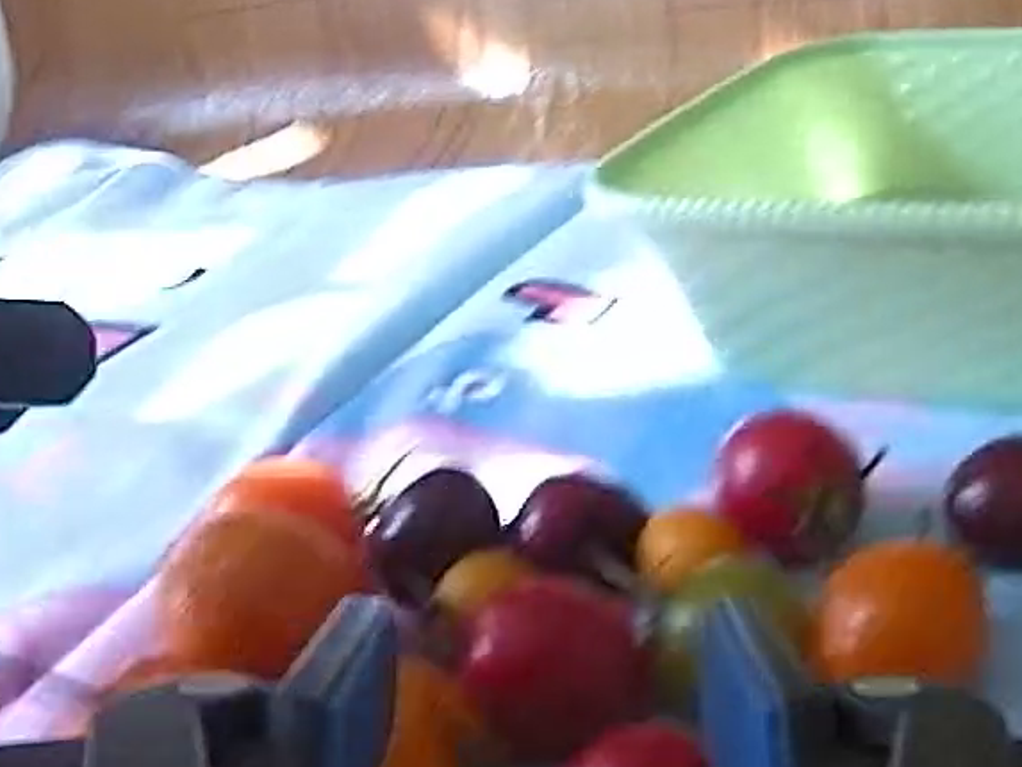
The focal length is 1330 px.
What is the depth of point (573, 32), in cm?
56.0
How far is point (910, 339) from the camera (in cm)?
29.0
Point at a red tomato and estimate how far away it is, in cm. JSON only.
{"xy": [557, 662], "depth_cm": 21.2}
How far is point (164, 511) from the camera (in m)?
0.327
